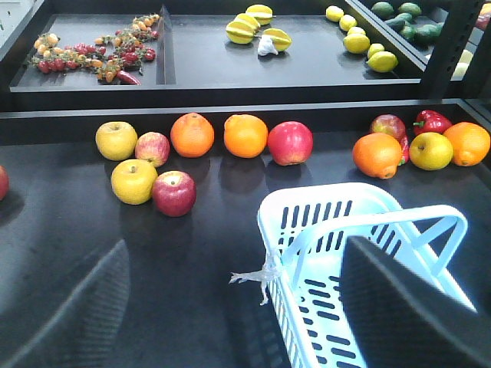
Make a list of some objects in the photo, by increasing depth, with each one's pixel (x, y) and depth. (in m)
- white plastic basket: [396, 243]; 0.526 m
- red apple: [174, 192]; 0.642 m
- yellow apple: [133, 180]; 0.661 m
- orange fruit: [378, 155]; 0.744 m
- red apple: [153, 147]; 0.744 m
- yellow apple: [116, 140]; 0.747 m
- red apple: [290, 142]; 0.756 m
- orange fruit: [192, 135]; 0.766 m
- orange fruit: [245, 136]; 0.770 m
- yellow apple: [430, 151]; 0.773 m
- orange fruit: [471, 142]; 0.791 m
- red apple: [390, 124]; 0.832 m
- red bell pepper: [427, 120]; 0.863 m
- string of small vegetables: [111, 58]; 1.110 m
- yellow lemon: [383, 61]; 1.140 m
- yellow lemon: [355, 43]; 1.233 m
- yellow lemon: [347, 21]; 1.386 m
- yellow lemon: [334, 13]; 1.452 m

